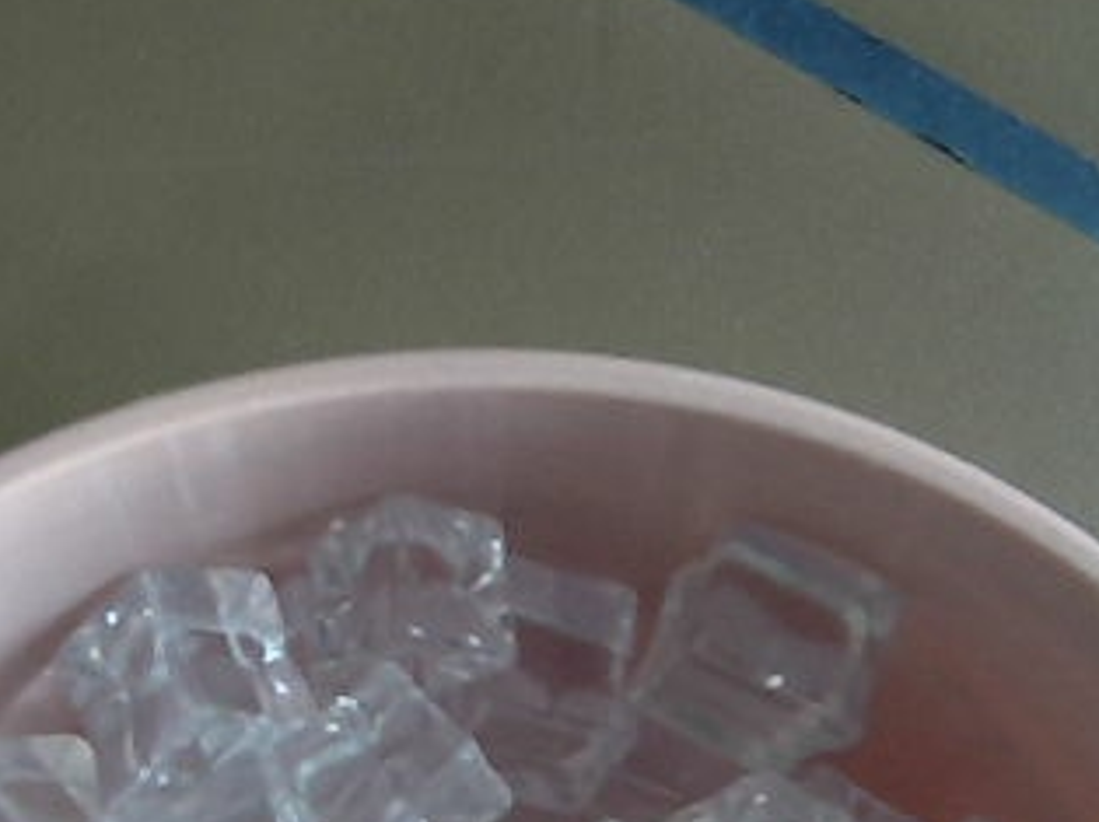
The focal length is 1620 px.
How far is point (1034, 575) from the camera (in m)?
0.15
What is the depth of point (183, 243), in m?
0.24
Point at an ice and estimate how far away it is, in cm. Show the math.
Location: (757, 666)
Edge pixels: (662, 611), (866, 688)
Apparent size = √((866 − 662)² + (688 − 611)²) = 218 px
True size ≈ 2.5 cm
Depth = focal length × true size ÷ apparent size = 1620 × 2.5 ÷ 218 = 18.6 cm
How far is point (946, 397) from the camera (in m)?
0.25
